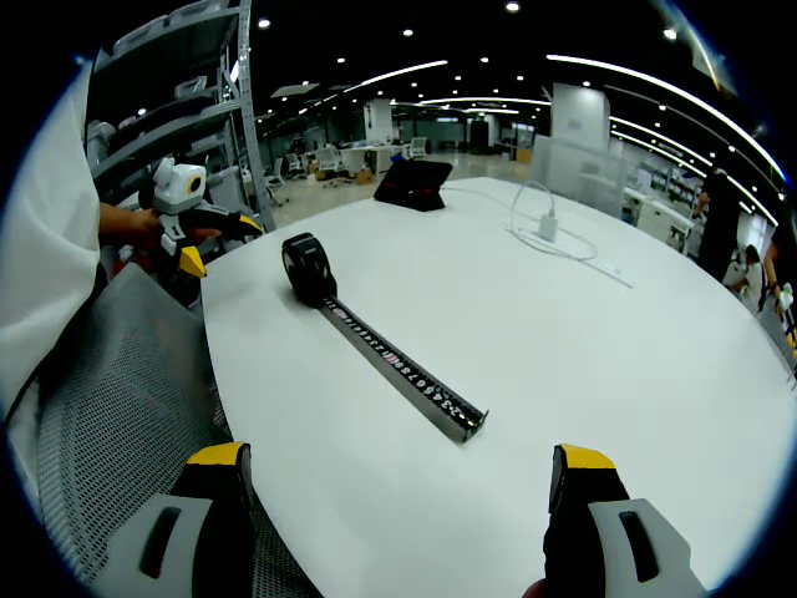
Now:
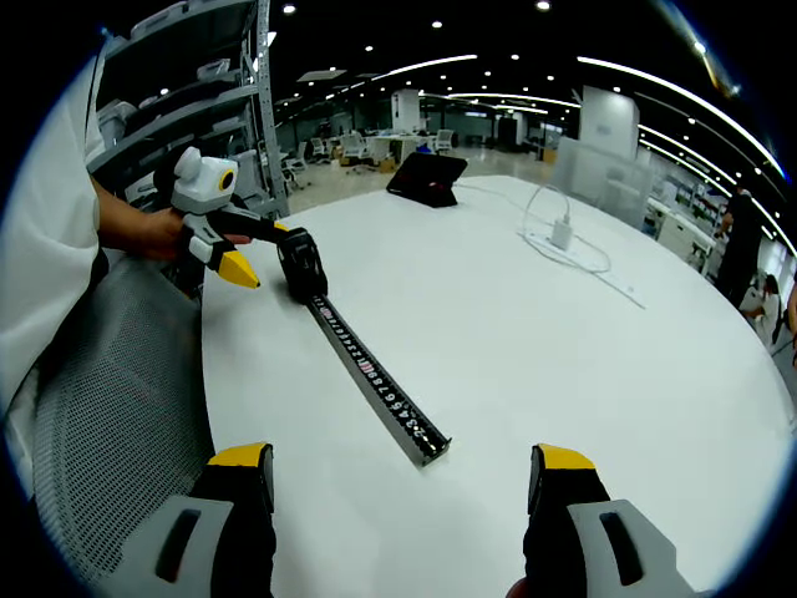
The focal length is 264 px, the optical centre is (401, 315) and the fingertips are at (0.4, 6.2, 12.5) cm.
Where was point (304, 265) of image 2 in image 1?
[315, 268]
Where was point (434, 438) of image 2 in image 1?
[470, 415]
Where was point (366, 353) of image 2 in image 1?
[389, 346]
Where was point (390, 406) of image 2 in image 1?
[423, 391]
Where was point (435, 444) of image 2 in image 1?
[472, 419]
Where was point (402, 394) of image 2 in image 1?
[432, 379]
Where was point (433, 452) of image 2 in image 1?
[473, 427]
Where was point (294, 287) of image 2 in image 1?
[302, 291]
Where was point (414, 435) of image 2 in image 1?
[450, 414]
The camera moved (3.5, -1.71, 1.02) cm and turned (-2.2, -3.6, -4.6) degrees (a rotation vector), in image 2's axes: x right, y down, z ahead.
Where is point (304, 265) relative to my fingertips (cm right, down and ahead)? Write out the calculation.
Match in image 1: (315, 268)
Lens distortion: small
With the camera's turn undone = (315, 268) rotated by (2.2, 3.6, 4.6) degrees = (337, 252)
Parallax in x = 337 − 304 = 33 px
Pixels from centre = 337 − 401 = -64 px
Depth = (focal length × move right − pixels from centre × move ahead) ÷ parallax = (264 × 3.5 − (-64) × 1.02) ÷ 33 = (924 − (-65.28)) ÷ 33 = 989.28 ÷ 33 = 30.0 cm
Right of the camera ≈ -11.8 cm
Down from the camera ≈ -6.0 cm
Offset = (right, down, depth) − fingertips = (-11.8, -6.0, 30.0) − (0.4, 6.2, 12.5) = (-12.2, -12.2, 17.5) cm
Is that point where the fingertips would close? no
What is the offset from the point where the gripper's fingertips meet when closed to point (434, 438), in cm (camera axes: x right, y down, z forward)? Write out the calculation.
Match in image 1: (470, 415)
Lens distortion: small
With the camera's turn undone = (470, 415) rotated by (2.2, 3.6, 4.6) degrees = (479, 411)
Parallax in x = 479 − 434 = 45 px
Pixels from centre = 479 − 401 = 78 px
Depth = (focal length × move right − pixels from centre × move ahead) ÷ parallax = (264 × 3.5 − 78 × 1.02) ÷ 45 = (924 − 79.56) ÷ 45 = 844.44 ÷ 45 = 18.8 cm
Right of the camera ≈ 2.5 cm
Down from the camera ≈ 9.5 cm
Offset = (right, down, depth) − fingertips = (2.5, 9.5, 18.8) − (0.4, 6.2, 12.5) = (2.1, 3.3, 6.3) cm
Is that point where the fingertips would close? no
